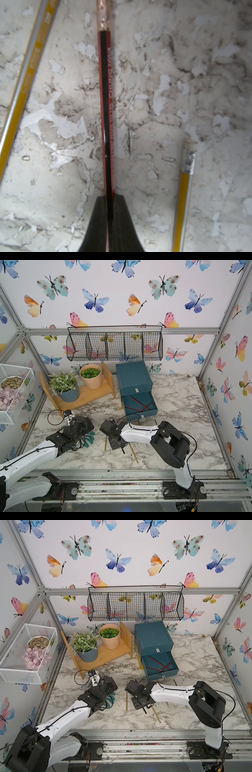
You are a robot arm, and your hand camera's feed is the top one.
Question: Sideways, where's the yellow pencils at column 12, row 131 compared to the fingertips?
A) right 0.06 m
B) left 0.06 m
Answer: B

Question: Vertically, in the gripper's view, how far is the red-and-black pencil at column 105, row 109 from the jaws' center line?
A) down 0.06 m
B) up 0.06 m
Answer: B

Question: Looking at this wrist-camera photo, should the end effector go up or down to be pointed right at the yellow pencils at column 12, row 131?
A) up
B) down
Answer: A

